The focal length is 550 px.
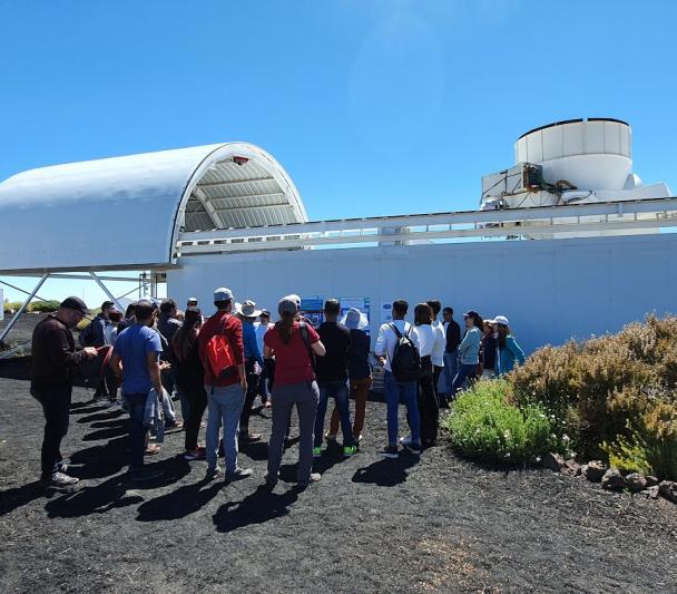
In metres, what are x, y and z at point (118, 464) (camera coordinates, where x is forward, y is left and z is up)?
(6.26, 2.49, -1.89)

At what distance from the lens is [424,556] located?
12.7 ft

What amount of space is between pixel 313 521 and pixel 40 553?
2023 millimetres

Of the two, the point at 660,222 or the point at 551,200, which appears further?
the point at 551,200

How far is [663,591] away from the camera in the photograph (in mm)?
3477

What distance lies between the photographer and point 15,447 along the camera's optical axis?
705 centimetres

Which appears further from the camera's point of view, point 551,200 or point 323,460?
point 551,200

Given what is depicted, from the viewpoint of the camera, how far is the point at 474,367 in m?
8.83

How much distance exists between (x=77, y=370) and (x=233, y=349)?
154 centimetres

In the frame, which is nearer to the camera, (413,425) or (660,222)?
(413,425)

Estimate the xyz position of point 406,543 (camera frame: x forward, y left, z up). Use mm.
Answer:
(4094, -506, -1820)

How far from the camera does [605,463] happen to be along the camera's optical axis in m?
6.04

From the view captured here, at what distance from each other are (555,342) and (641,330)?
2.50 metres

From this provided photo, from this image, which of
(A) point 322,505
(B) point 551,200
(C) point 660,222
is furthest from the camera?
(B) point 551,200

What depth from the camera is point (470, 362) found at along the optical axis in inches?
346

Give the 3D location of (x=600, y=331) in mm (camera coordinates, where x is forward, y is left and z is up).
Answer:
(10625, -5033, -663)

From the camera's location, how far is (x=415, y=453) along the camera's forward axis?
6551mm

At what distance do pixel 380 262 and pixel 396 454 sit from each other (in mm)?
6541

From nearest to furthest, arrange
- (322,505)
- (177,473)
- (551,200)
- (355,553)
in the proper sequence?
(355,553)
(322,505)
(177,473)
(551,200)

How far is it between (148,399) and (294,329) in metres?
1.71

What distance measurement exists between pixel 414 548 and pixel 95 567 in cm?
222

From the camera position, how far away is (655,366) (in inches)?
302

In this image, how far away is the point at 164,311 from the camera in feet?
26.1
